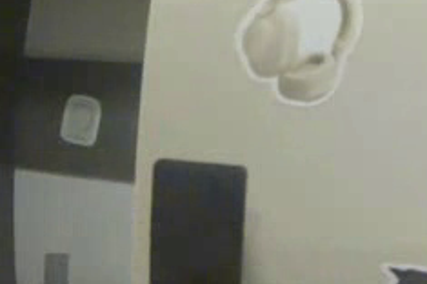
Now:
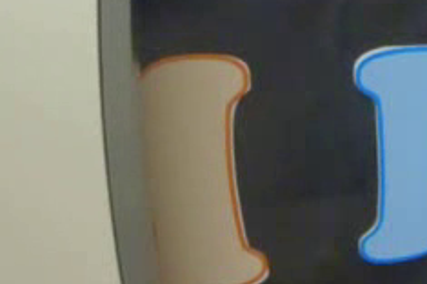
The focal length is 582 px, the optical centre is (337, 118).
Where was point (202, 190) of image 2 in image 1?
out of view
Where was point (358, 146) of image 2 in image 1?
out of view
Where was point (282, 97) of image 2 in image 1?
out of view
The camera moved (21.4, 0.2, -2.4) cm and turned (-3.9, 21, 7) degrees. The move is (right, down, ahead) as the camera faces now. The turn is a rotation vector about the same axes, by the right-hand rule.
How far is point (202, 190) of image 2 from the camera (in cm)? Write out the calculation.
In image 1: out of view, so can't triangulate
Estimated depth ≈ 64.1 cm
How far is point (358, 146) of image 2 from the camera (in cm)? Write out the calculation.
In image 1: out of view, so can't triangulate
Estimated depth ≈ 70.2 cm
